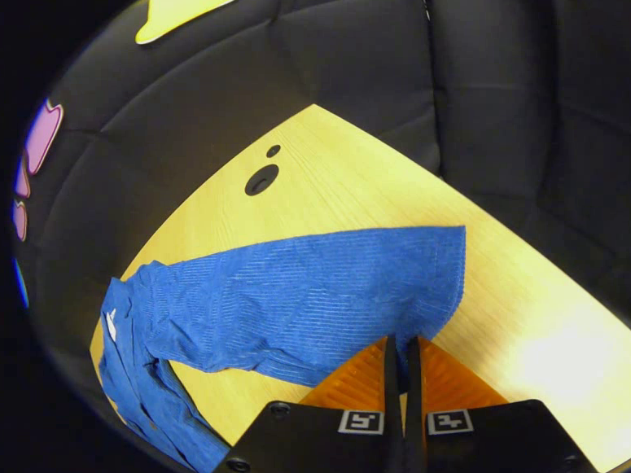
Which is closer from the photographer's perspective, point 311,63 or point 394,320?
point 394,320

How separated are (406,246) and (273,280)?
4.61 inches

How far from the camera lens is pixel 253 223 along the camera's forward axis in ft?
0.930

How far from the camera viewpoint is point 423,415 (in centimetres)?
6.3

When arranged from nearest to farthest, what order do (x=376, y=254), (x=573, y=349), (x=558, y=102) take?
(x=573, y=349) → (x=376, y=254) → (x=558, y=102)

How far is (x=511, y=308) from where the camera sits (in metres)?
0.116

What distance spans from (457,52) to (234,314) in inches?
21.65

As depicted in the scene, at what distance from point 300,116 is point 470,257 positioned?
1.233 feet

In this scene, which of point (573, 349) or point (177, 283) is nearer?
point (573, 349)

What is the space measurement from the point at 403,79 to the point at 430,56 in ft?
0.266

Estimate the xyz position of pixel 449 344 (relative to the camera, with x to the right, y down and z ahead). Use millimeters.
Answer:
(74, 75, 128)

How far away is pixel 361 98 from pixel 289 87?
14.6 centimetres

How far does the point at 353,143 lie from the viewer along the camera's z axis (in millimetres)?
281

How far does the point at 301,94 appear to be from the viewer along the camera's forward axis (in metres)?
0.390

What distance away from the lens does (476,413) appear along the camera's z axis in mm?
51

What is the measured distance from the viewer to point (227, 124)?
38.6 cm

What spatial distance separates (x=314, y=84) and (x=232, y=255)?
0.339m

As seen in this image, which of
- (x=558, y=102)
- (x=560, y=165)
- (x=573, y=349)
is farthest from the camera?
(x=560, y=165)

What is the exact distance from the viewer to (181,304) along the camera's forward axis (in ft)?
0.909

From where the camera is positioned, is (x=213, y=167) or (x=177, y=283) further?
(x=213, y=167)

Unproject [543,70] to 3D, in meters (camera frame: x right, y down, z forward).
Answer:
(0.321, -0.310, 0.204)

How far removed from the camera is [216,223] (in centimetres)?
32.7

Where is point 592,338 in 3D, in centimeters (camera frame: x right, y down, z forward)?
(15.2, 7.3, 7.4)
